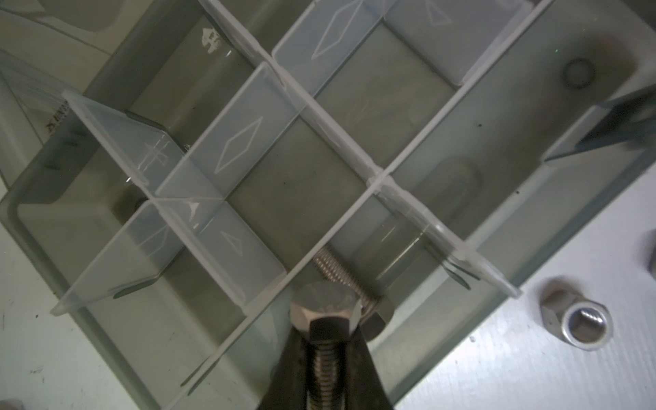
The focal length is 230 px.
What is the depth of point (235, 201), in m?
0.149
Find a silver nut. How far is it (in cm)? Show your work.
Location: (577, 319)
Endpoints: (566, 342), (586, 298)
Apparent span = sqrt((586 - 566)**2 + (342 - 298)**2) = 48 px
Physical span ~ 2.3 cm
Depth = focal length * physical span / apparent span = 230 * 2.3 / 48 = 11.0 cm
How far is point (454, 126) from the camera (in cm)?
13.2
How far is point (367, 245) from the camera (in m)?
0.138
